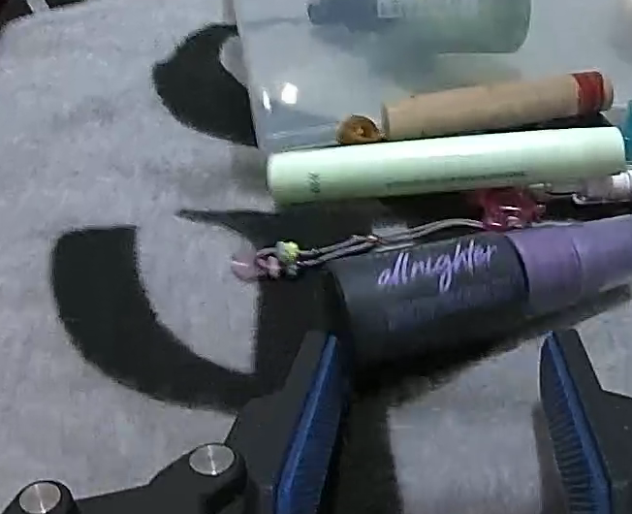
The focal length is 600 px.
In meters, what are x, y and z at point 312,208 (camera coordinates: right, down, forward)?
(-0.001, -0.014, 0.180)

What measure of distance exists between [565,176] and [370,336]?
82mm

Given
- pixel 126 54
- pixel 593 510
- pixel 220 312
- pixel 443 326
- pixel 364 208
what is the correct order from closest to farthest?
1. pixel 593 510
2. pixel 443 326
3. pixel 220 312
4. pixel 364 208
5. pixel 126 54

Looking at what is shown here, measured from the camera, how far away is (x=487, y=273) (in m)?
0.13

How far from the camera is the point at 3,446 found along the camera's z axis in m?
0.14

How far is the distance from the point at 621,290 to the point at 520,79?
0.274 ft

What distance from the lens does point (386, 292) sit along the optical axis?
0.13m

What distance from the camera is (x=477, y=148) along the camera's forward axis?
0.543ft

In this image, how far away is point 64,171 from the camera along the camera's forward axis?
0.20 m

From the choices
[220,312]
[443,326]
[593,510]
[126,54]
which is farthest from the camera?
[126,54]

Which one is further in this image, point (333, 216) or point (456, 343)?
point (333, 216)

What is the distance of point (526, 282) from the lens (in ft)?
0.43

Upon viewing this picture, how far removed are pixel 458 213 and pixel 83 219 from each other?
0.12 metres

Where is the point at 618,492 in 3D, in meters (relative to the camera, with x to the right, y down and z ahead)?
(0.038, 0.033, 0.067)

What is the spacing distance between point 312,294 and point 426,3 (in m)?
0.09

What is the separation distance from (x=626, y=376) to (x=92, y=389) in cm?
13.6

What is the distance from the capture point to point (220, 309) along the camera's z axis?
0.521 feet

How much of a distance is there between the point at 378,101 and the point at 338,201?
39 mm

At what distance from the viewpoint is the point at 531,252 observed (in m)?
0.14

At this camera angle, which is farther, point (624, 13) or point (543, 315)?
point (624, 13)

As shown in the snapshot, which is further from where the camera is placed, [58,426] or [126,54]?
[126,54]

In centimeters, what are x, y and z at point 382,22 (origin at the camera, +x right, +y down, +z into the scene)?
(1.8, -7.0, 16.8)

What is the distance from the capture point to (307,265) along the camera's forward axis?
0.17m
